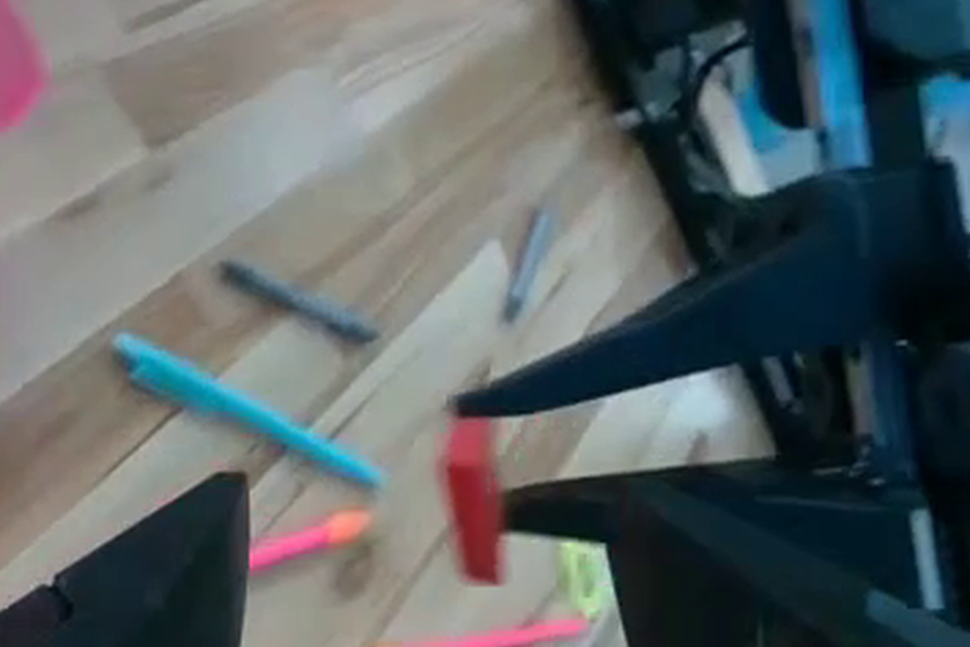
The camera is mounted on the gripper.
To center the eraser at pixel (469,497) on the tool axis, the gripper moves 0.009 meters to the right and 0.023 meters down.
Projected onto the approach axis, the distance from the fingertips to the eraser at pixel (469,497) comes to 0.048 meters.
